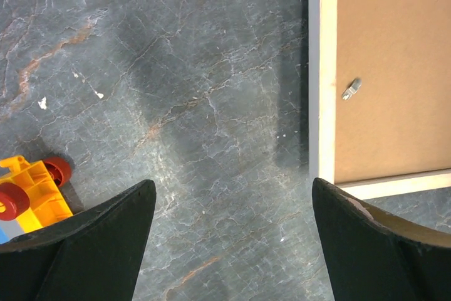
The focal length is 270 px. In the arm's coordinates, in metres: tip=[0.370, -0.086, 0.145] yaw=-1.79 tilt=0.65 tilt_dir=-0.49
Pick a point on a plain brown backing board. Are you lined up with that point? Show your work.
Plain brown backing board: pixel (413, 43)
Spot straight below the gripper: (208, 136)
Error right in the picture ≈ 0.214 m
Error up in the picture ≈ 0.091 m
Picture right, in the arm's axes = (cos(yaw), sin(yaw)) = (cos(-1.79), sin(-1.79)) = (-0.217, -0.976)
Picture up, in the arm's axes = (-sin(yaw), cos(yaw)) = (0.976, -0.217)
Move = error right × picture right + error up × picture up = 0.214 × (-0.217, -0.976) + 0.091 × (0.976, -0.217) = (0.042, -0.229) m
Goal = tip + move = (0.370, -0.086) + (0.042, -0.229) = (0.412, -0.315) m
Distance to move = √(0.042² + (-0.229)²) = 0.233 m
Lined up (within 0.02 m)? 0.233 ≥ 0.02, so no
